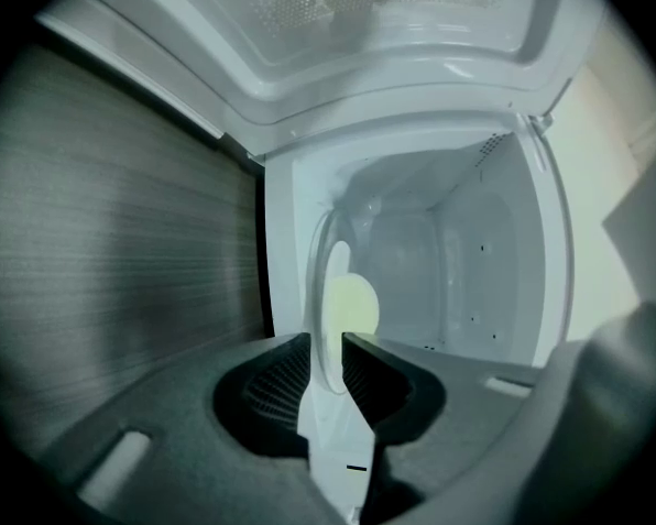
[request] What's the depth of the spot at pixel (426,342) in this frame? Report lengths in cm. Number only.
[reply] 30.6
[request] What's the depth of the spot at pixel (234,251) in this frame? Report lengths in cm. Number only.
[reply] 11.8
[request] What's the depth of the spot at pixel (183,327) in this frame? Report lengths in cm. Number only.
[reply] 7.6
